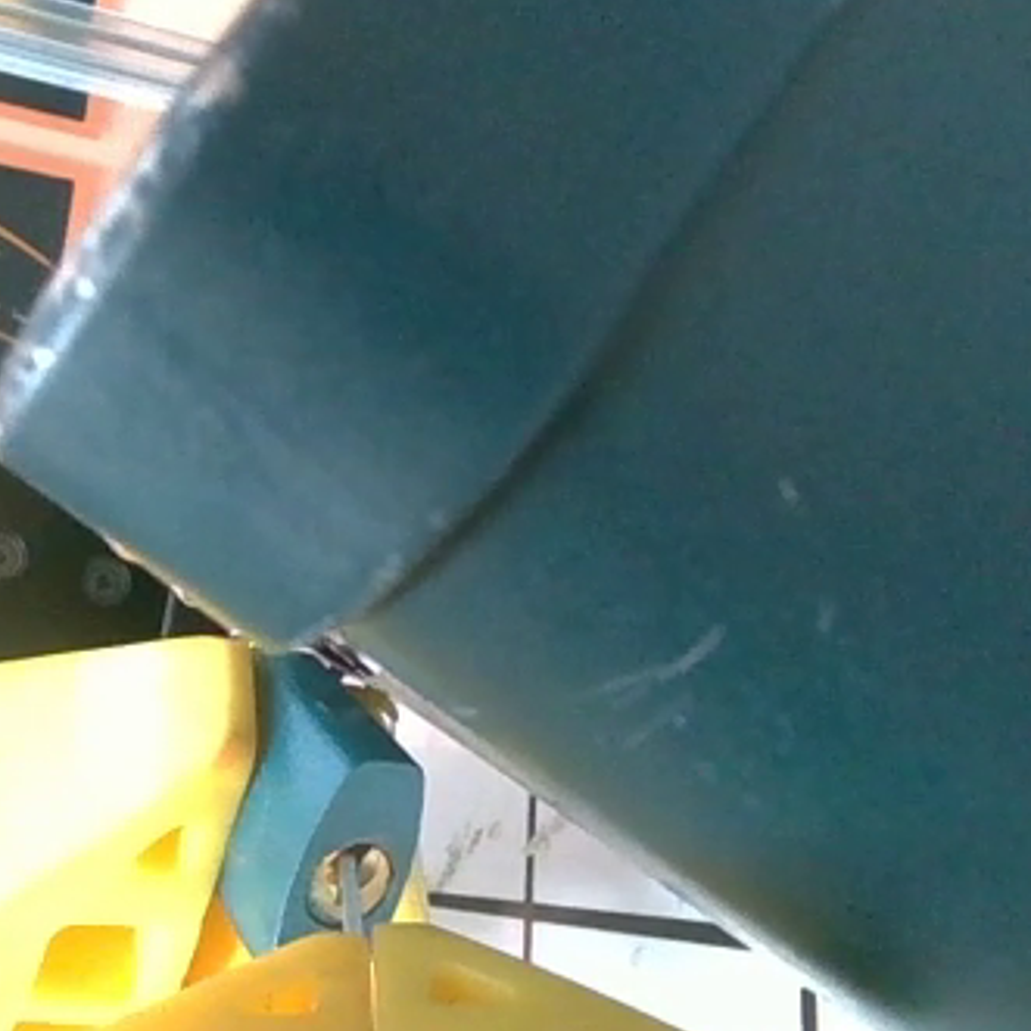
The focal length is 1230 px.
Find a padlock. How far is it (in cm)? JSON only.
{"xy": [313, 792], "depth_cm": 11.0}
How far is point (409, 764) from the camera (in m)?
0.112
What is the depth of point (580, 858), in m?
0.270
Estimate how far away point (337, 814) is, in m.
0.109
